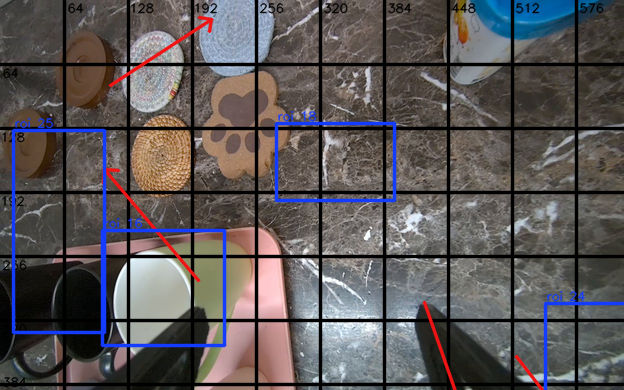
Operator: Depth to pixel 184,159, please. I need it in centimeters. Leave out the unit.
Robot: 29.1
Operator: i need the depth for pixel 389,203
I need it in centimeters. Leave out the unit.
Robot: 23.0
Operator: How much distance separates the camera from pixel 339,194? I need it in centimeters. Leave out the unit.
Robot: 24.4
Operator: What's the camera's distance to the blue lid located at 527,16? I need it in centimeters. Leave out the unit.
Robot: 12.1
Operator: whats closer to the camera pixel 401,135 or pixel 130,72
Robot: pixel 401,135
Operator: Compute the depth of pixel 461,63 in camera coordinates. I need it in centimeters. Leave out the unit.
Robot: 18.8
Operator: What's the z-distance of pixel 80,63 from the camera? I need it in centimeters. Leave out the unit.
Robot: 34.1
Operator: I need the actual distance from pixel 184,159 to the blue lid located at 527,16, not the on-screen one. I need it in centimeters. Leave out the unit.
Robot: 34.0
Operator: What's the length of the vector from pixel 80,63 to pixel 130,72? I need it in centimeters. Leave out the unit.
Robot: 10.4
